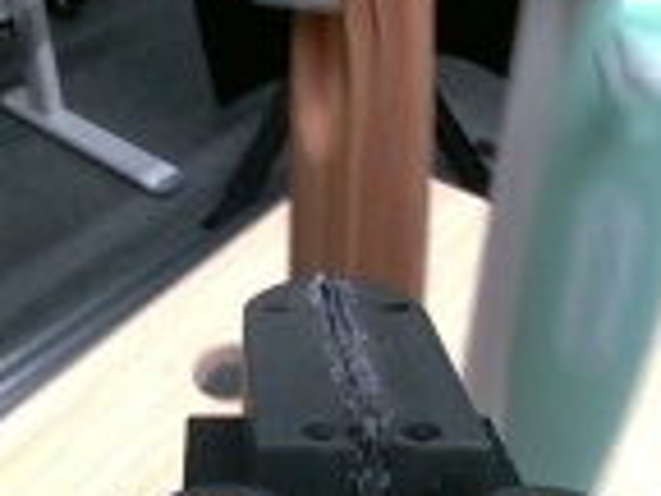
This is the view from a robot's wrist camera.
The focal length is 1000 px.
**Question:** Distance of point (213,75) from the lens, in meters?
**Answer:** Approximately 1.888 m.

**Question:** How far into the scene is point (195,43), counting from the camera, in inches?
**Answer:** Around 92.2 in.

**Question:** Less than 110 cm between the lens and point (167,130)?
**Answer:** no

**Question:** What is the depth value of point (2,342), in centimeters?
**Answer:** It's about 158.3 cm away.

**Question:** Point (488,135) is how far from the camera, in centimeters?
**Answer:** The depth is 190.8 cm.

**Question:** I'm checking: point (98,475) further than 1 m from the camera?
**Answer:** no

